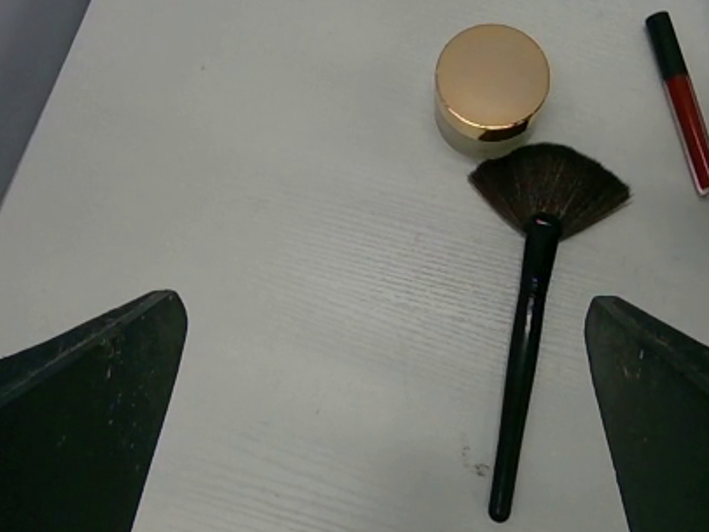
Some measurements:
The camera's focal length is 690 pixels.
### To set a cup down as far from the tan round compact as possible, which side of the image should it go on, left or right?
left

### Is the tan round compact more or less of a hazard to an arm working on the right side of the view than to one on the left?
more

